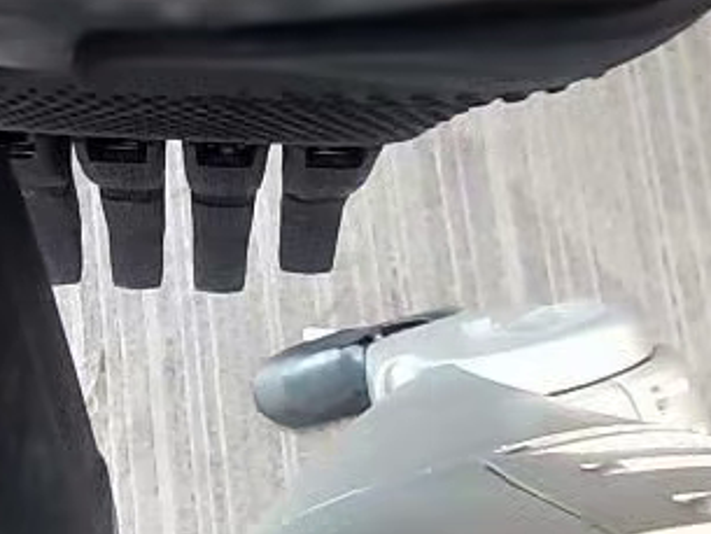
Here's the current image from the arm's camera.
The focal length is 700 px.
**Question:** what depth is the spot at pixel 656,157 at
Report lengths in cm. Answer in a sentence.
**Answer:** Measured from the camera, the spot at pixel 656,157 is 62.4 centimeters away.

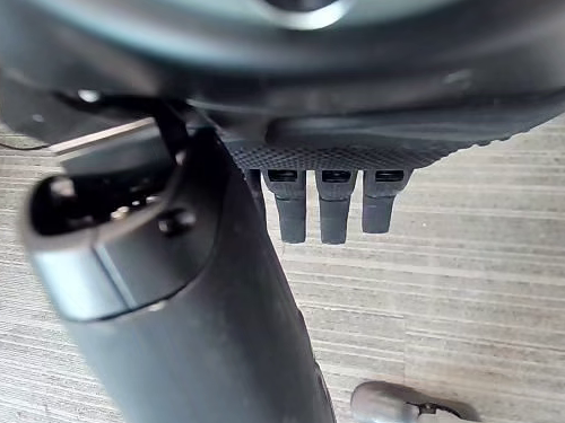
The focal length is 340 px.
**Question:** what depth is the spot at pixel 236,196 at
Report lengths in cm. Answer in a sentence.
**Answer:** Measured from the camera, the spot at pixel 236,196 is 6.9 centimeters away.

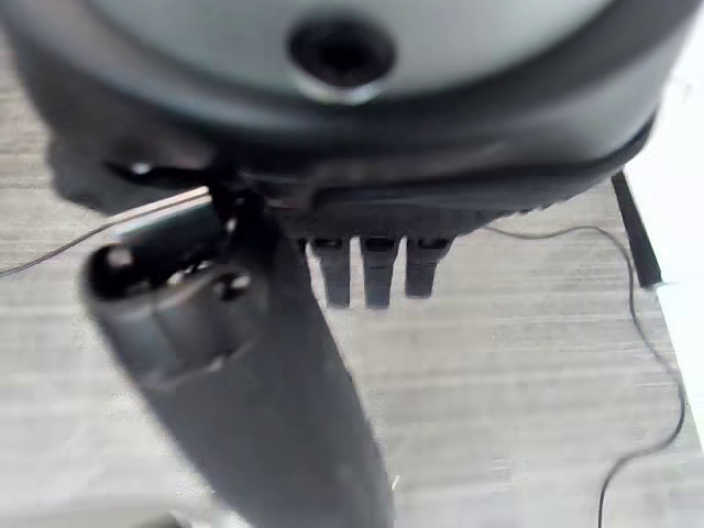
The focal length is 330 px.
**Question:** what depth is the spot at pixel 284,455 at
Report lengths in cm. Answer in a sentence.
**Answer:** Measured from the camera, the spot at pixel 284,455 is 8.1 centimeters away.

